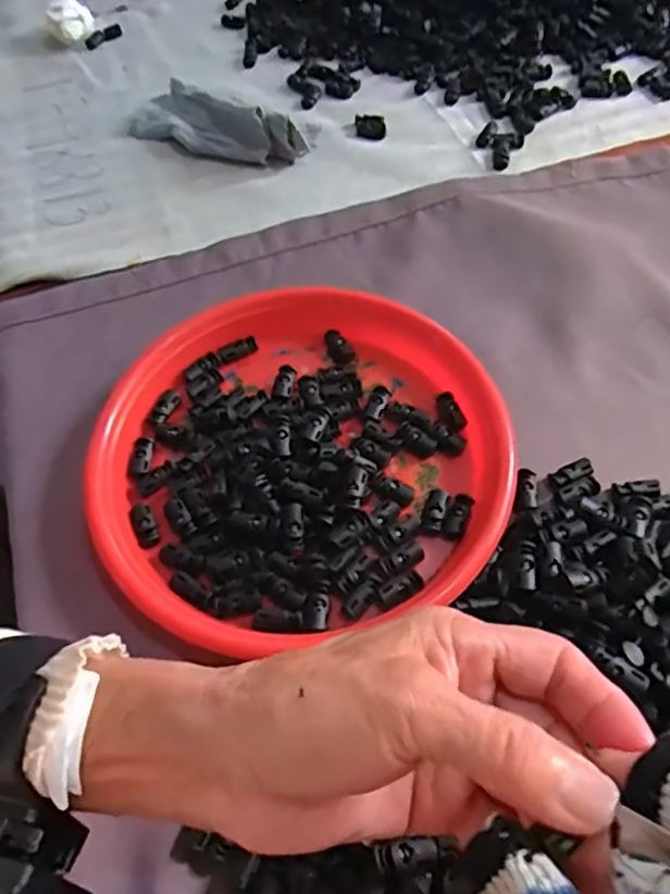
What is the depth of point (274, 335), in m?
0.393
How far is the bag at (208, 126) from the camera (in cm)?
59.6
